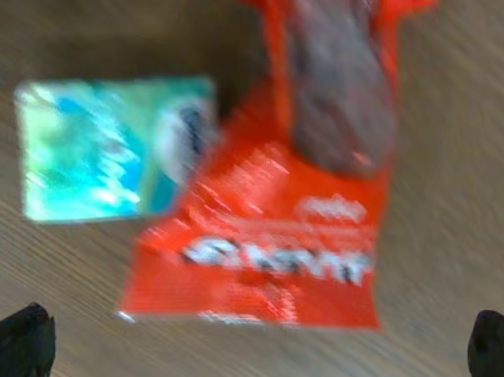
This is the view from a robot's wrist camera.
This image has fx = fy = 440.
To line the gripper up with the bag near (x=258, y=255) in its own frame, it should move 1 millimeter left and 23 millimeters down.
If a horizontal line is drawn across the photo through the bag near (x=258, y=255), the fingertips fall below it.
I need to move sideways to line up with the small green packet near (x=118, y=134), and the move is 55 millimeters left.
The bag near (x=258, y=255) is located 65 millimeters from the end effector's fingertips.
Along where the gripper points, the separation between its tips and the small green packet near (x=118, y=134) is 86 millimeters.
